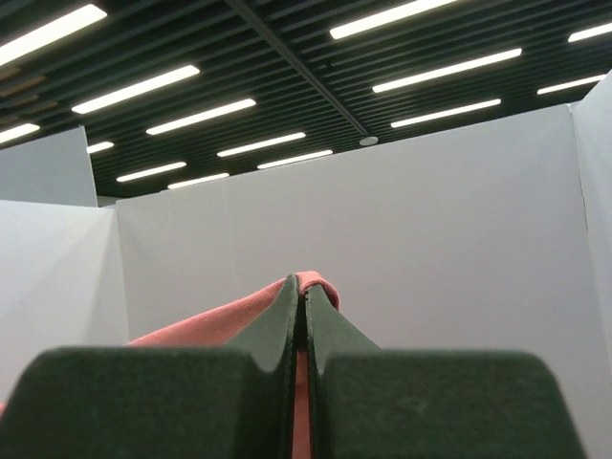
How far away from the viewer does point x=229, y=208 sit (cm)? 104.1 centimeters
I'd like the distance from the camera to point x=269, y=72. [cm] 280.3 centimeters
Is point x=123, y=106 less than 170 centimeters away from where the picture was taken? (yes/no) No
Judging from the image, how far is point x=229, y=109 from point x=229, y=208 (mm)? 2366 millimeters
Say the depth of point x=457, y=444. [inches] 1.1 inches
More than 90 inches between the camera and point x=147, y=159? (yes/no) Yes
